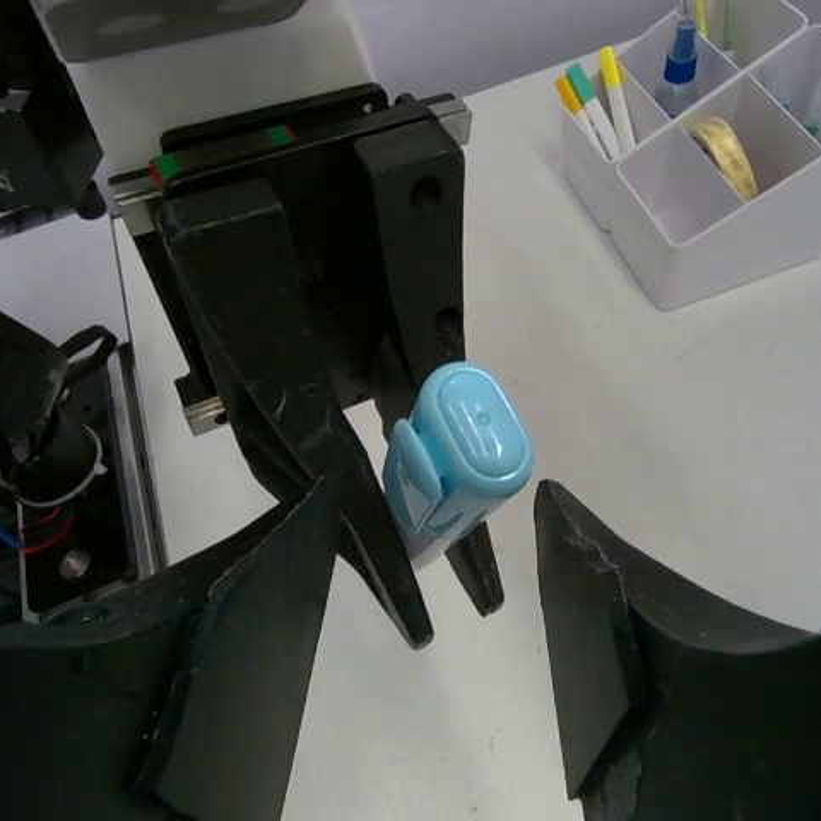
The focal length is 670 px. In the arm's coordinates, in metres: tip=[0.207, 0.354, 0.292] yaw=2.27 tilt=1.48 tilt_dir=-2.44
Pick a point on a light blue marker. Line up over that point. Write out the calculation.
Light blue marker: pixel (460, 454)
Where the gripper would land: (451, 549)
Error right in the picture ≈ 0.011 m
Error up in the picture ≈ -0.015 m, ignoring height (the point only appears above the landing spot because of the viewpoint)
Picture right, in the arm's axes = (cos(yaw), sin(yaw)) = (cos(2.27), sin(2.27)) = (-0.644, 0.765)
Picture up, in the arm's axes = (-sin(yaw), cos(yaw)) = (-0.765, -0.644)
Move = error right * picture right + error up * picture up = 0.011 * (-0.644, 0.765) + (-0.015) * (-0.765, -0.644) = (0.004, 0.018) m
New position = tip + move = (0.207, 0.354) + (0.004, 0.018) = (0.211, 0.372) m
Distance to move = sqrt(0.004^2 + 0.018^2) = 0.018 m
Lined up before moving (within 0.02 m)? 0.018 < 0.02, so yes
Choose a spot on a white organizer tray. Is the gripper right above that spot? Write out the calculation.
White organizer tray: pixel (768, 231)
Where the gripper would land: (451, 549)
Error right in the picture ≈ 0.197 m
Error up in the picture ≈ 0.297 m
Picture right, in the arm's axes = (cos(yaw), sin(yaw)) = (cos(2.27), sin(2.27)) = (-0.644, 0.765)
Picture up, in the arm's axes = (-sin(yaw), cos(yaw)) = (-0.765, -0.644)
Move = error right * picture right + error up * picture up = 0.197 * (-0.644, 0.765) + 0.297 * (-0.765, -0.644) = (-0.354, -0.041) m
New position = tip + move = (0.207, 0.354) + (-0.354, -0.041) = (-0.147, 0.313) m
Distance to move = sqrt((-0.354)^2 + (-0.041)^2) = 0.356 m
Lined up (within 0.02 m)? 0.356 >= 0.02, so no
